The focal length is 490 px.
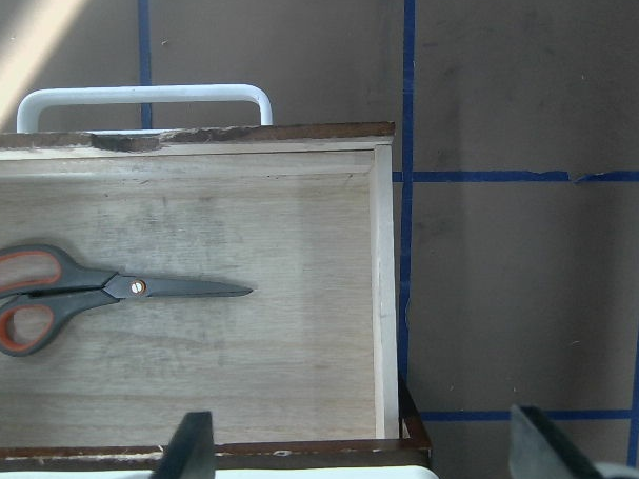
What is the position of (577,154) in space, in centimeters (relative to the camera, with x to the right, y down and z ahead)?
(24.1, -8.0, 45.5)

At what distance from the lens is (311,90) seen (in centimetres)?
44.9

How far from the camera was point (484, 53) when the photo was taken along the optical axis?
1.457 ft

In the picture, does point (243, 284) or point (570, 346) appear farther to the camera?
point (570, 346)

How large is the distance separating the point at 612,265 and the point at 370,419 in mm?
290

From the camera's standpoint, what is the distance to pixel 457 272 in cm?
46.8

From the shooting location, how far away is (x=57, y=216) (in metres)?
0.351

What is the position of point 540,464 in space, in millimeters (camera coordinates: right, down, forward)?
(57, 58, 125)

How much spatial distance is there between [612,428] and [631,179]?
24.8 cm

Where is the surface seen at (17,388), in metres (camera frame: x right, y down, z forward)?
(-0.218, 0.108, 0.352)

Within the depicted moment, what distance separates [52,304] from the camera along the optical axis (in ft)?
1.118

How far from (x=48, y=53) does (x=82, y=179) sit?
17.6 cm

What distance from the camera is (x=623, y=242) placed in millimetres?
464

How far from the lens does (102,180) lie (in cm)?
35.1

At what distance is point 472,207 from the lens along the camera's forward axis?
461 millimetres

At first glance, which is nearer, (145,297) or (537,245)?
(145,297)

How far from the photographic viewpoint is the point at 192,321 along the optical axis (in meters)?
0.351

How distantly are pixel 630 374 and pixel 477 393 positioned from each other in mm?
152

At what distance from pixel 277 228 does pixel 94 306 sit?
5.47 inches

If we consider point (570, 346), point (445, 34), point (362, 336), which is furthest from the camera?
point (570, 346)

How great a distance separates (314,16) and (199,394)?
335 mm

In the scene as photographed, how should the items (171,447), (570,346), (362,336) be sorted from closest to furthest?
(171,447) → (362,336) → (570,346)
